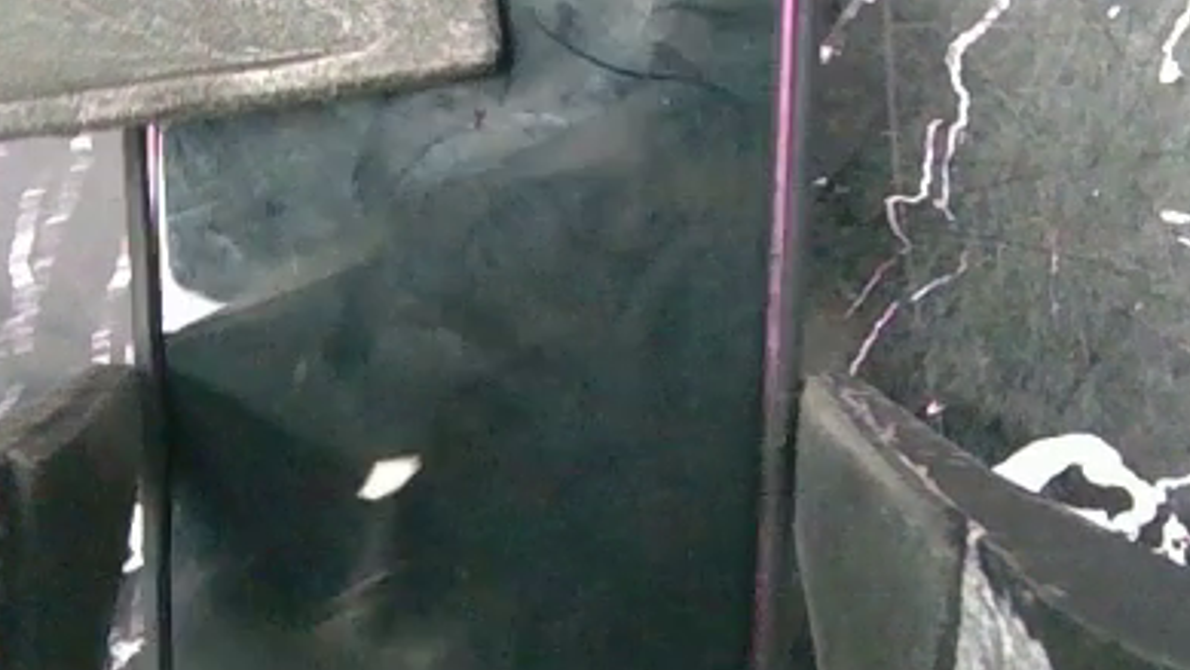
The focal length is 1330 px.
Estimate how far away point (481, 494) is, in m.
0.150
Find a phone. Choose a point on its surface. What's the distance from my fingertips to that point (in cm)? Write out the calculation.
Where the fingertips would meet: pixel (467, 400), depth ≈ 14.9 cm
Phone: pixel (475, 261), depth ≈ 14.6 cm
Ahead = object depth - fingertip depth = 14.6 - 14.9 = -0.3 cm
Right of the fingertips ≈ 0.1 cm
Down from the fingertips ≈ -1.6 cm
Total distance = √(ahead² + right² + down²) = √((-0.3)² + 0.1² + (-1.6)²) = 1.6 cm
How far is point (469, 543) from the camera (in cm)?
15.1
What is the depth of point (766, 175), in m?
0.140
